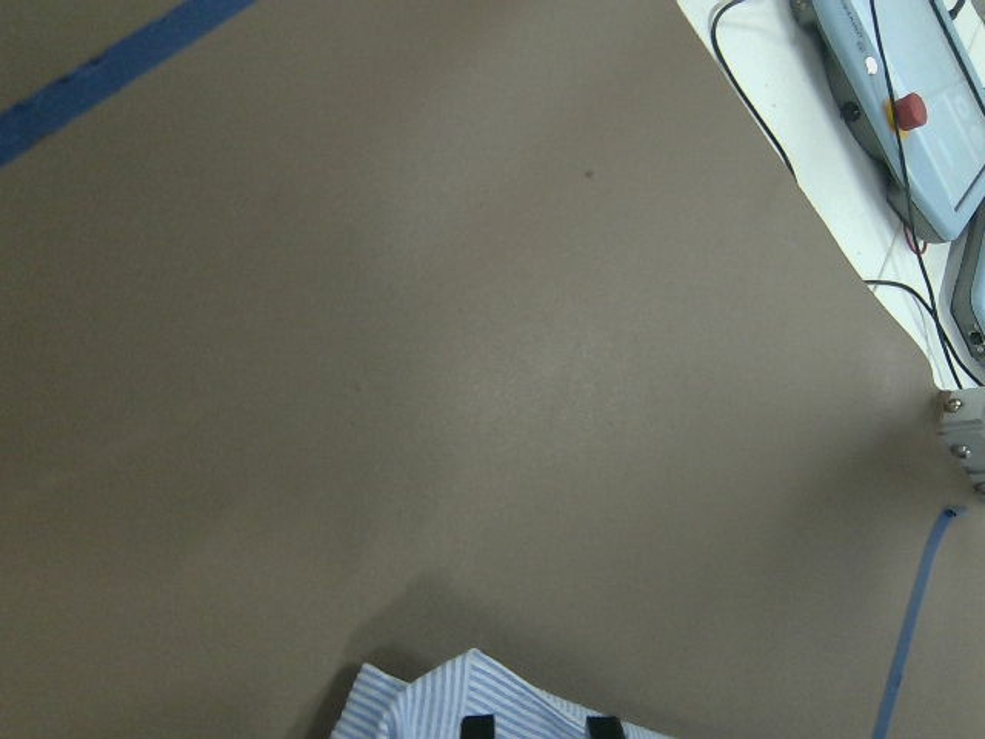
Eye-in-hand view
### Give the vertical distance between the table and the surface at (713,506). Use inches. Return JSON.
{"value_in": 0.0}

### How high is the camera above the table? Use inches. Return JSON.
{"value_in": 7.8}

